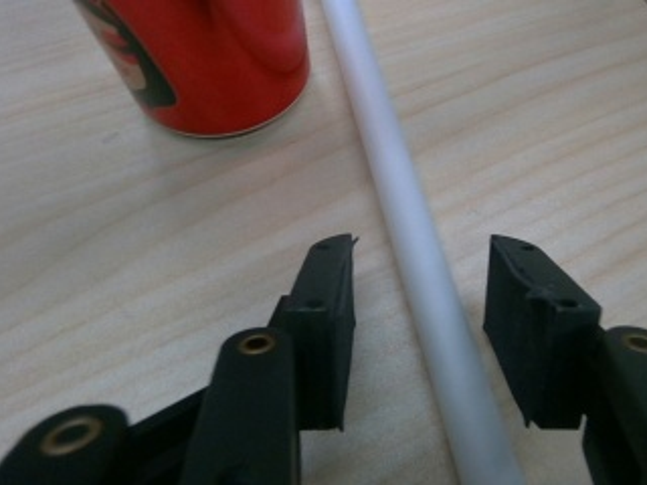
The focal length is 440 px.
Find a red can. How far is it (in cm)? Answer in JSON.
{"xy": [207, 55], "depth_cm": 10.7}
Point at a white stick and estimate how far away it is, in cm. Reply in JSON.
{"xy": [484, 459], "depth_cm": 9.1}
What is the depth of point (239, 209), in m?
0.12
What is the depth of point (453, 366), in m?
0.10
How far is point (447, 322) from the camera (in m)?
0.11
